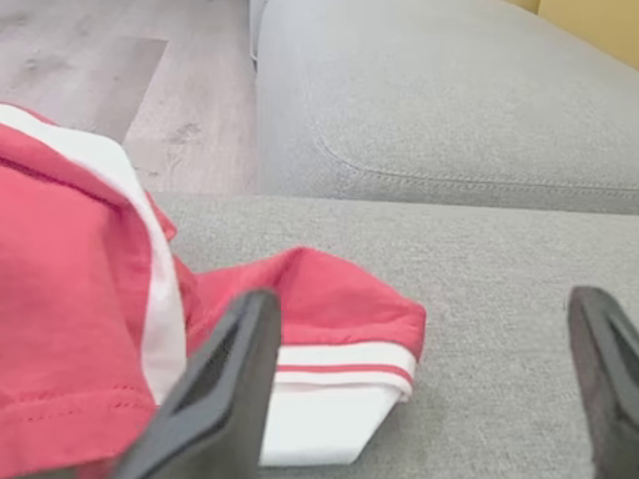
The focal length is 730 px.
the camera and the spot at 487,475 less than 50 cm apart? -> yes
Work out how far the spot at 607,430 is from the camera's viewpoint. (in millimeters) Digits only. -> 84
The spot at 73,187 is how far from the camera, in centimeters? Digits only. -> 24.2
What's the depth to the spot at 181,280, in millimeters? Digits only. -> 262
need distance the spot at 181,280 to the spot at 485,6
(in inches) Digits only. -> 50.6
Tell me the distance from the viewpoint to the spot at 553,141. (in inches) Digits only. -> 26.7
